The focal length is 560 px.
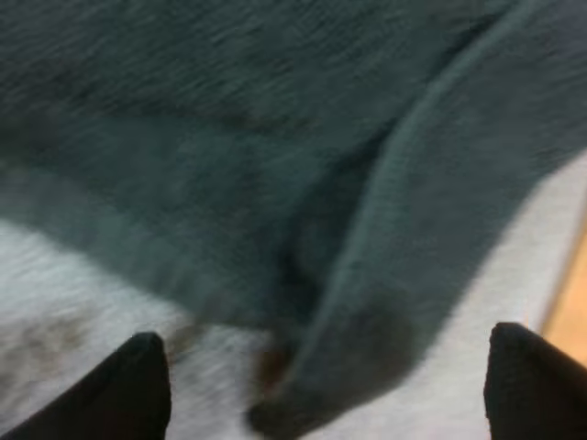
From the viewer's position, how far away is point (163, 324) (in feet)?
0.484

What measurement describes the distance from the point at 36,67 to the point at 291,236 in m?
0.077

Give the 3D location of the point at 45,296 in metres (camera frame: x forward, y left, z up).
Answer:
(0.131, 0.060, -0.015)

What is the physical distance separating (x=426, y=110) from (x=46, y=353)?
0.119 metres

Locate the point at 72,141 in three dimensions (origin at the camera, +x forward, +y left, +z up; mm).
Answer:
(128, 53, 20)

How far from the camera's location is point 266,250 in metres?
0.157

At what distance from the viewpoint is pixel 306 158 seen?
0.160 metres

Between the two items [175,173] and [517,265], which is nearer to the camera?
[175,173]

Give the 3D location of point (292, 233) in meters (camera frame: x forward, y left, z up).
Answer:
(0.161, 0.004, -0.001)

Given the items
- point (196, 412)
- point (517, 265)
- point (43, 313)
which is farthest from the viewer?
point (517, 265)

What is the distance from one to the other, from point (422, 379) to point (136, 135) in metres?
0.133

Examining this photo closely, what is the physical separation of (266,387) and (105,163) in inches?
3.14

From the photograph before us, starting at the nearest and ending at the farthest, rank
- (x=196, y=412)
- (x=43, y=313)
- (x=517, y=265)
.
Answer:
(x=43, y=313) < (x=196, y=412) < (x=517, y=265)

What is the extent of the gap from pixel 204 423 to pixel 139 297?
0.041 m

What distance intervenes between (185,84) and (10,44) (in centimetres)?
3.8

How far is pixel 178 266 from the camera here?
14.3 cm

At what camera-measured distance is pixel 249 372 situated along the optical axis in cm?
16.3

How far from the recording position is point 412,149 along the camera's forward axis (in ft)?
0.526

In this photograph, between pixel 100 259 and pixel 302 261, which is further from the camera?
pixel 302 261

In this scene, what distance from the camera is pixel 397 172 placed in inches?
6.22

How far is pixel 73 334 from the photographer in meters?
0.135

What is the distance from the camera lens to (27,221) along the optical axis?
0.125 m

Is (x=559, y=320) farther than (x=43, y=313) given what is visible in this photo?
Yes
